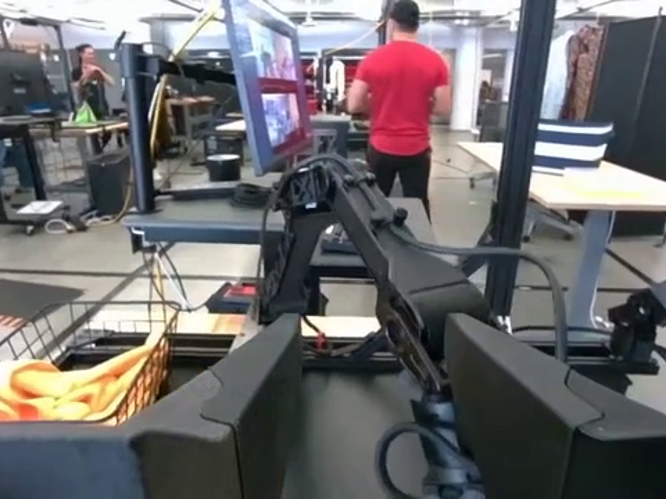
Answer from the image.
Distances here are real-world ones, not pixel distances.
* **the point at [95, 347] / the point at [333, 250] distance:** 56 centimetres.
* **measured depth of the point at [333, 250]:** 111 centimetres.
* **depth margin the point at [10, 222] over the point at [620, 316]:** 320 centimetres.
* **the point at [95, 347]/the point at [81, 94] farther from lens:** The point at [81, 94].
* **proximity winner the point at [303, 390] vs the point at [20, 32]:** The point at [303, 390].
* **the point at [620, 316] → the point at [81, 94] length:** 547 centimetres.
